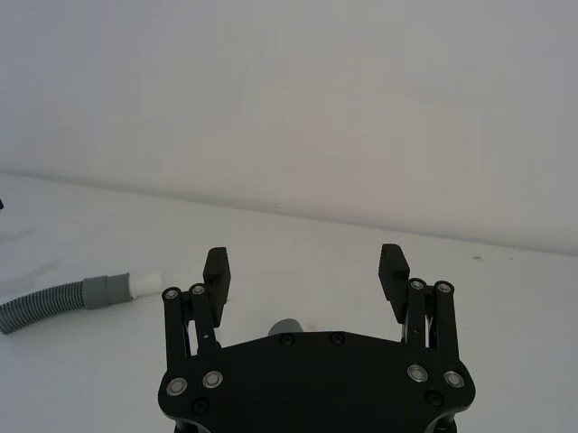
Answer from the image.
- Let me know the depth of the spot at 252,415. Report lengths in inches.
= 3.6
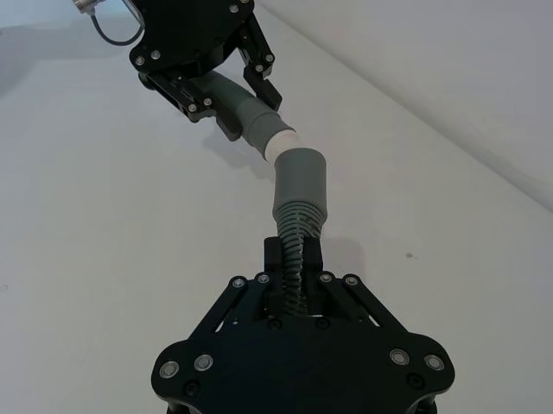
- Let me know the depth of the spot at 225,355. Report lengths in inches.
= 4.2
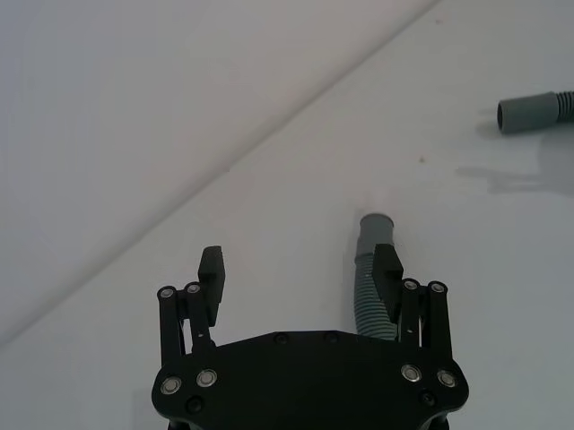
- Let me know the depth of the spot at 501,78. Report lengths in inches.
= 15.1
